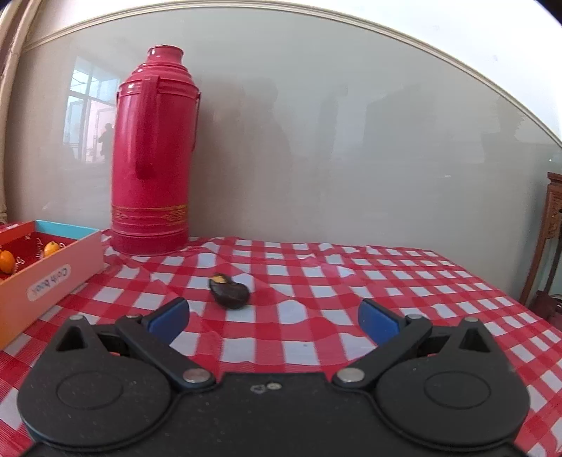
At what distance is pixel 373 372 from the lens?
0.187 ft

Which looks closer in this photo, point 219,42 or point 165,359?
point 165,359

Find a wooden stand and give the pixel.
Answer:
[552,212]

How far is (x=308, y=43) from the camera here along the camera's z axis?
454mm

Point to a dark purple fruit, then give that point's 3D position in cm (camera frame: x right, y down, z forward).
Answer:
[230, 292], at (-4.7, 5.7, 27.3)

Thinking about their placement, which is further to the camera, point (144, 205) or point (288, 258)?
point (288, 258)

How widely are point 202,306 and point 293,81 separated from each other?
1.531ft

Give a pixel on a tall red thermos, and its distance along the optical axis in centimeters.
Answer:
(153,155), 34.7 centimeters

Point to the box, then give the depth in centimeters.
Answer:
(53, 278), 20.8 centimeters

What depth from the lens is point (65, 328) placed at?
0.066m

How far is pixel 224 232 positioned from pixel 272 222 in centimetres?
10.3

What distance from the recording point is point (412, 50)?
0.464m

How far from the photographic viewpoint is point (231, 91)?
472mm

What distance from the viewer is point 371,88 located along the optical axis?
0.490 meters

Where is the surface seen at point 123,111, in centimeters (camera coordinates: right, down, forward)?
(-24.0, -20.1, 33.0)

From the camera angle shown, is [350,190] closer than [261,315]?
No

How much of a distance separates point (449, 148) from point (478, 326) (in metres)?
0.661

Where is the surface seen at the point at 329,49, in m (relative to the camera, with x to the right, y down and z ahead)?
(0.121, -0.420, 0.460)

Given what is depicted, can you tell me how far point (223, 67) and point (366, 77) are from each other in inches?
12.41

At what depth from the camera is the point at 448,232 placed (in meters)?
0.599

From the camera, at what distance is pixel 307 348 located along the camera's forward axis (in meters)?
0.226
